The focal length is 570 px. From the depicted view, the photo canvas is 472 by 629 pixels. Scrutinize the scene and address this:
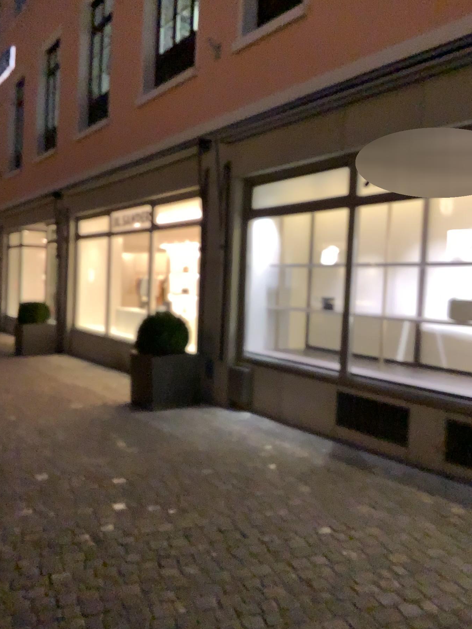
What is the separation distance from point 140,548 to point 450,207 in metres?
3.40

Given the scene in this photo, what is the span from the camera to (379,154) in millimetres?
4597

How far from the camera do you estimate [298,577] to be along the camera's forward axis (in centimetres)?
263

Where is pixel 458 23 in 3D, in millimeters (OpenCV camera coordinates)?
(1504, -1969, 3814)

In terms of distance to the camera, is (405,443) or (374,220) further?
(374,220)

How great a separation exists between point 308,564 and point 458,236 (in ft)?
9.66

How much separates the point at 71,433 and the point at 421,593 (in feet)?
10.9

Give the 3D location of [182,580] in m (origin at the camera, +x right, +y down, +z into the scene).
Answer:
(-0.24, 1.21, 2.60)

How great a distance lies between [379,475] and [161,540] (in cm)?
176

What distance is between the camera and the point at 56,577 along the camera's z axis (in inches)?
103

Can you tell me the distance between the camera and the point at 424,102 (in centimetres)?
413

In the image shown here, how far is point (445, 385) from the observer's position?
14.1 ft

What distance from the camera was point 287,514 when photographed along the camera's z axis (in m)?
3.33

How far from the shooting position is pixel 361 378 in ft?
15.7

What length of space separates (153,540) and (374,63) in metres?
3.73

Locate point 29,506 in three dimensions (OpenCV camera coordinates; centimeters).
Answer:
(-124, 115, 341)

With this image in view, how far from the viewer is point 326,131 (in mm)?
4925

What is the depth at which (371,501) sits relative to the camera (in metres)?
3.55

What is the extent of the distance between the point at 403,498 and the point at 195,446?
5.62ft
